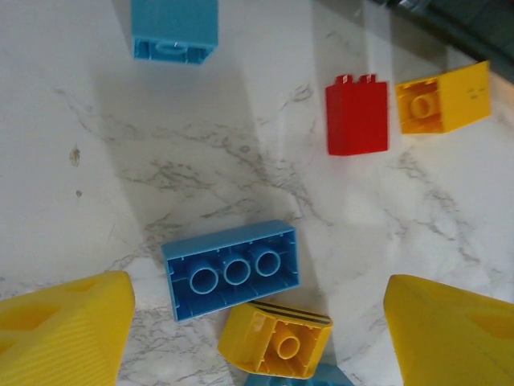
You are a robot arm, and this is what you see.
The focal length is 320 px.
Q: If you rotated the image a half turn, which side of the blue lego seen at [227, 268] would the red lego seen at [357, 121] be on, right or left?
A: Left.
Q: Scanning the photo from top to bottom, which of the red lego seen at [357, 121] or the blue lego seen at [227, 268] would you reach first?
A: The red lego.
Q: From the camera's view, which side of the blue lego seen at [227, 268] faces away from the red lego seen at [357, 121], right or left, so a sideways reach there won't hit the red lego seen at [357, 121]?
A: Left.
